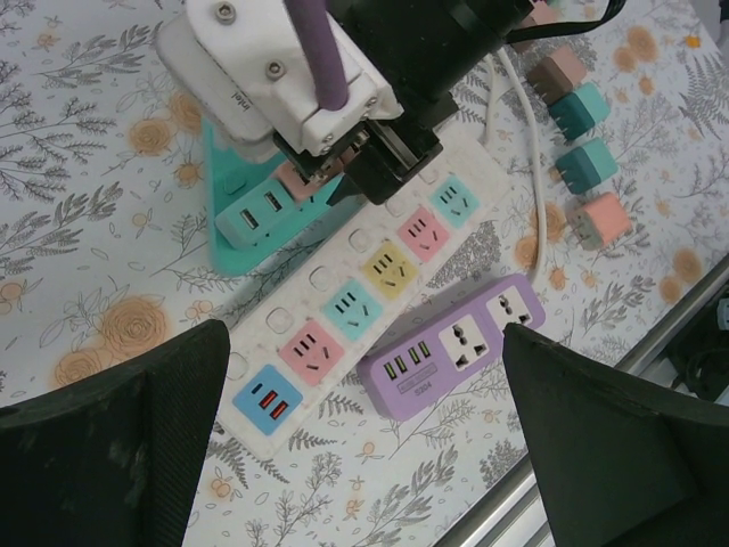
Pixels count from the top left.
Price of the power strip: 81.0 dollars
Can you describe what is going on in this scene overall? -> A robot arm is working above a table covered with a white cloth printed with flowers and leaves. On the cloth are a white power strip with colourful sockets, a purple power strip, a teal tray and several small pink and teal plugs or blocks. Two dark gripper fingers reach in from the lower left and right.
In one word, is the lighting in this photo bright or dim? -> Dim
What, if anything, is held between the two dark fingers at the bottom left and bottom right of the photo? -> Nothing is held between those two fingers.
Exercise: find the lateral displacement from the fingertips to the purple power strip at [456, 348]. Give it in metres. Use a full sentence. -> Lining my fingers up with the purple power strip at [456, 348] takes a sideways move of 0.071 meters to the right.
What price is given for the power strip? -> 81.0 dollars
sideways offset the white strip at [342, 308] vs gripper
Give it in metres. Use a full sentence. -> In the left-right direction, the white strip at [342, 308] is displaced from the claw by 0.015 meters to the left.
